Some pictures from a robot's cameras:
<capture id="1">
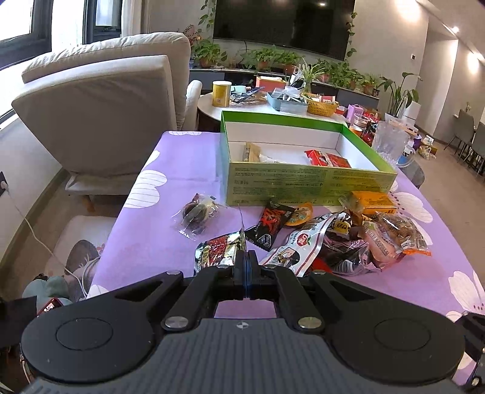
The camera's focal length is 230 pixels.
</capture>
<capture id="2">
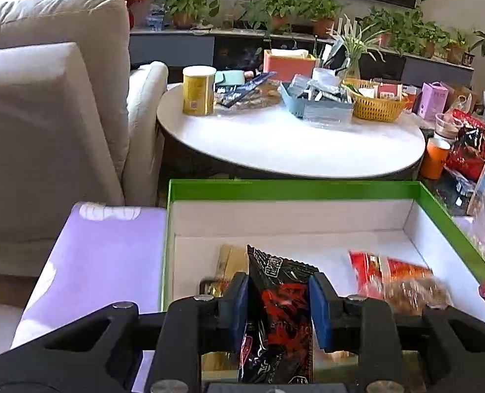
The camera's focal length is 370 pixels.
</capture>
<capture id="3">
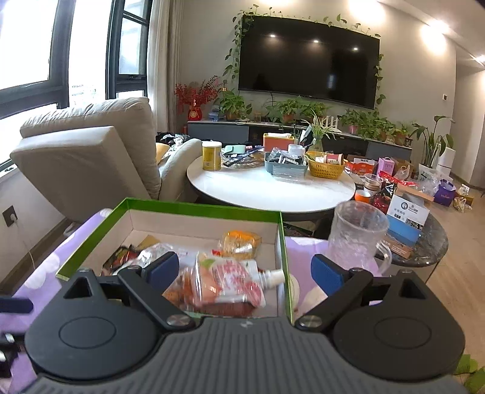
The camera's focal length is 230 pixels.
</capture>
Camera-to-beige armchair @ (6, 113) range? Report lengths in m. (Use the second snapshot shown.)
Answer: 0.415 meters.
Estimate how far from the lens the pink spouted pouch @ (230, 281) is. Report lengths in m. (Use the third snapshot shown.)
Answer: 0.214 meters.
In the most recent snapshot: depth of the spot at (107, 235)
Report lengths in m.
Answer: 0.306 meters.
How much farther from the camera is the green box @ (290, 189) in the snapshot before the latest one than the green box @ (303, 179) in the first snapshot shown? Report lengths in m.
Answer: 0.075 meters.
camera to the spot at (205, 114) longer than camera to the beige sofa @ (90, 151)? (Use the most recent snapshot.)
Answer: Yes.
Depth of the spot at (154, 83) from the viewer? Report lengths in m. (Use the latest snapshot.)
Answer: 1.882 meters.
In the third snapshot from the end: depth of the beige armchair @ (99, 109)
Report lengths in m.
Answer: 0.505 meters.
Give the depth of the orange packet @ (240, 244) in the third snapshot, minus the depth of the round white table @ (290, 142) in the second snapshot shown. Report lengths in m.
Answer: -0.536 meters.
